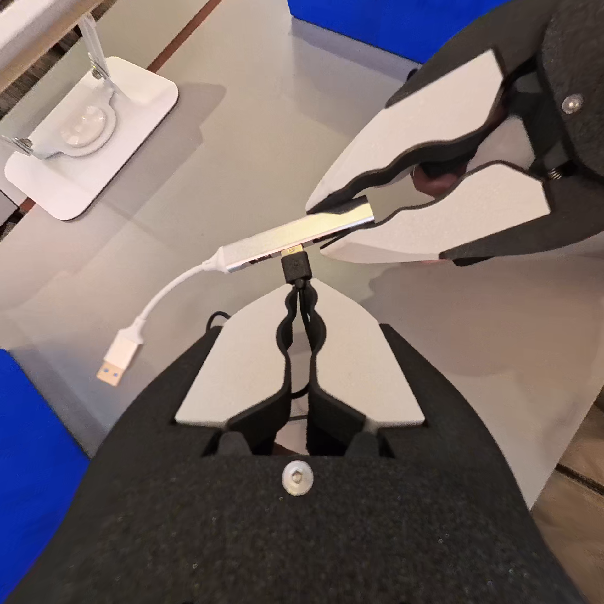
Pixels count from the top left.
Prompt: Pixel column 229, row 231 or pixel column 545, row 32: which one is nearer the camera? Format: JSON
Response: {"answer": "pixel column 545, row 32"}

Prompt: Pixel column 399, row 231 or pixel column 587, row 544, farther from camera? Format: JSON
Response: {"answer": "pixel column 587, row 544"}

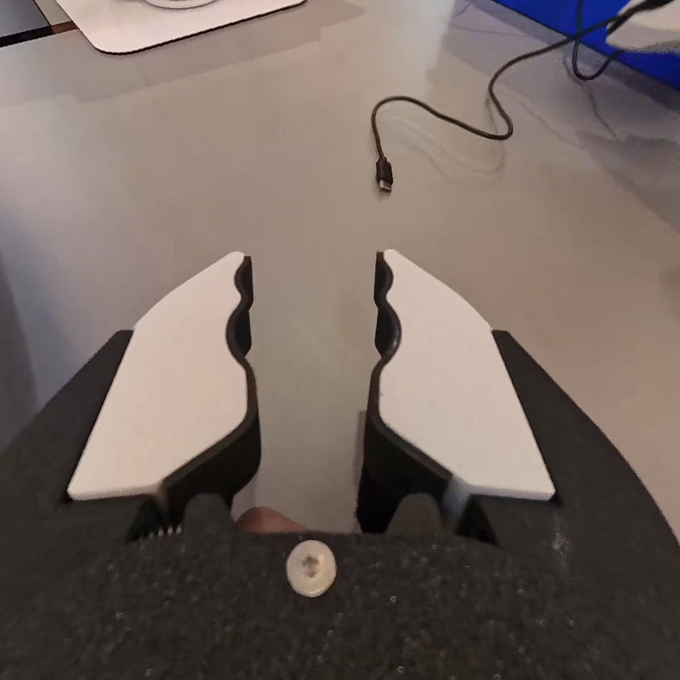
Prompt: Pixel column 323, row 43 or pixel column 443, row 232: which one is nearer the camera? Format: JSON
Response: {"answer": "pixel column 443, row 232"}

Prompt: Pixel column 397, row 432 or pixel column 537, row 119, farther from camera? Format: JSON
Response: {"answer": "pixel column 537, row 119"}

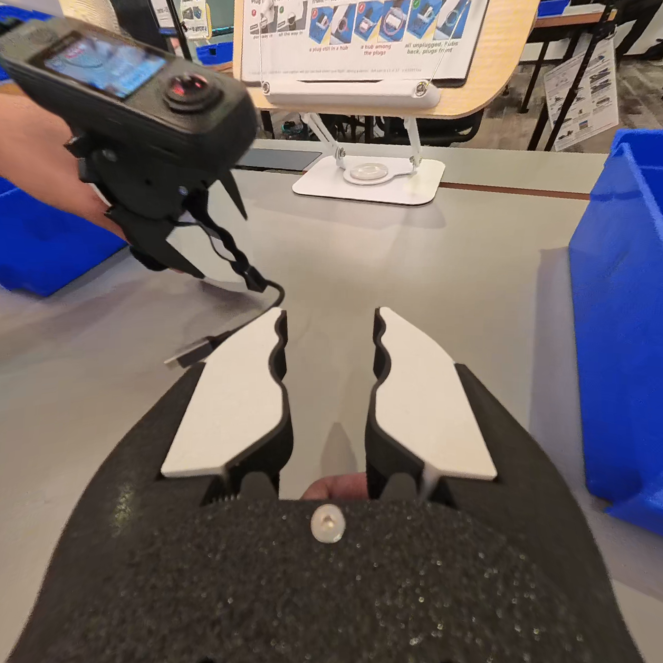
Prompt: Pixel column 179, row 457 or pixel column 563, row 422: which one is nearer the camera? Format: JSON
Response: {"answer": "pixel column 179, row 457"}

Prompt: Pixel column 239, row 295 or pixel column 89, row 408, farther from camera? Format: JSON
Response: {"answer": "pixel column 239, row 295"}

